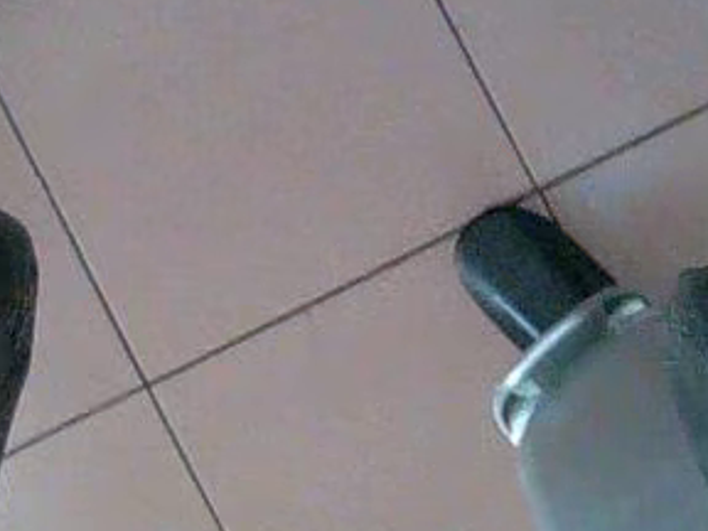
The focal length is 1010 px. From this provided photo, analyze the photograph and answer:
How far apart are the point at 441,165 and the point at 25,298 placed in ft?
1.802

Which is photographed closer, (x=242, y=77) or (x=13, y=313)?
(x=13, y=313)

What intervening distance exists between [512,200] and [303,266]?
14.3 centimetres

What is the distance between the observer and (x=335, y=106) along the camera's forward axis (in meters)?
0.643

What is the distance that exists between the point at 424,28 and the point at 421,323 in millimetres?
189

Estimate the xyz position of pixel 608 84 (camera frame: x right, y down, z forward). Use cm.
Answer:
(15.4, -11.1, 61.3)

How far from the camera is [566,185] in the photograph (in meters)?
0.627

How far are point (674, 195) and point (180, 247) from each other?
1.050ft

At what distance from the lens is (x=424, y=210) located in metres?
0.644

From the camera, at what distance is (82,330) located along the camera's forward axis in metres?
0.698

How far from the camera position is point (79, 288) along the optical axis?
2.273 feet

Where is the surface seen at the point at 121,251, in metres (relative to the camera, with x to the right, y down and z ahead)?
(-0.162, -0.010, 0.683)

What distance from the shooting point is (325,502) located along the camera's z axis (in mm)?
688

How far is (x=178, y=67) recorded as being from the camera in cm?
65.6

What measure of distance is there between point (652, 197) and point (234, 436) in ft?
1.041

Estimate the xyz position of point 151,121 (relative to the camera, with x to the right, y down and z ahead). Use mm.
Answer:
(-138, -98, 665)

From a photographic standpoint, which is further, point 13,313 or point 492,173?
point 492,173

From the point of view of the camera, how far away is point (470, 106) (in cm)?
62.8

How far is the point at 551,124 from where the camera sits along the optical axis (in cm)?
62.3

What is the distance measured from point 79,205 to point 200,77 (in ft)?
0.410
